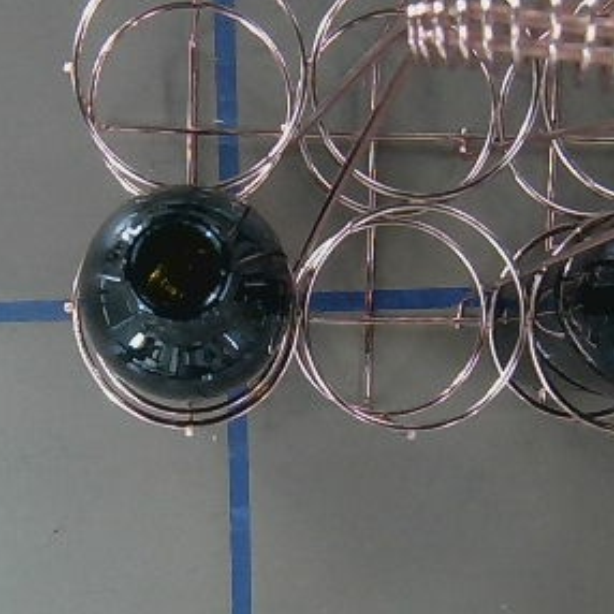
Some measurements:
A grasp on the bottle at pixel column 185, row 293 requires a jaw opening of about seven centimetres.
